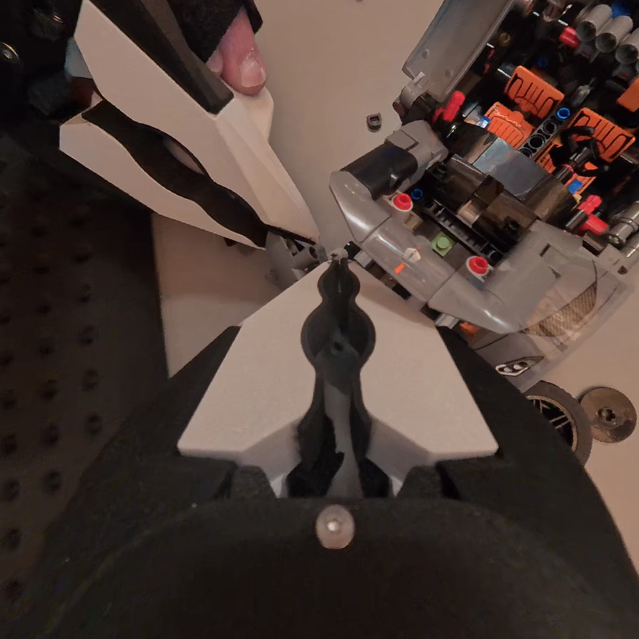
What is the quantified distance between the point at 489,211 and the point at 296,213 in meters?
0.076

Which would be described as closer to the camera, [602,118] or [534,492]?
[534,492]

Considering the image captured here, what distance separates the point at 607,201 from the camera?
0.435 ft

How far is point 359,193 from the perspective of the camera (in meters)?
0.098

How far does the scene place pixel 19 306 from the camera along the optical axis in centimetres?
18.6

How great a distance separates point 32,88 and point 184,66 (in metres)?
0.061

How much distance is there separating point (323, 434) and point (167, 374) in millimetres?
90

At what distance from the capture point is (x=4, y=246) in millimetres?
192

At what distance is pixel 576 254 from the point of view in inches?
4.03

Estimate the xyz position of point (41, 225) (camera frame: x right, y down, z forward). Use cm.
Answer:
(-15.0, -5.3, 18.9)

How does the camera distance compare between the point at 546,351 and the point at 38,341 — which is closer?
the point at 546,351

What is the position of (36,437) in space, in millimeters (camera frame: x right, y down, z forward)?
(-137, 56, 178)

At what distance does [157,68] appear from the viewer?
0.099 m

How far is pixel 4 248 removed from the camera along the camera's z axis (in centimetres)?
19.1

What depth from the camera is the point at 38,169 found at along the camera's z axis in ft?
0.629

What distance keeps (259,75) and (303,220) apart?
0.060 meters

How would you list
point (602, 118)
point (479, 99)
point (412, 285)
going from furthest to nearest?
point (479, 99), point (602, 118), point (412, 285)

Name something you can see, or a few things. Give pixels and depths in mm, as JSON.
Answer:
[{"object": "wheel", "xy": [562, 418], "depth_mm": 147}, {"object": "dark perforated board", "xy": [48, 328], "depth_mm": 182}, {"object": "metal disc", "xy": [608, 416], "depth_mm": 146}, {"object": "grey assembly", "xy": [290, 263], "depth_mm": 149}]
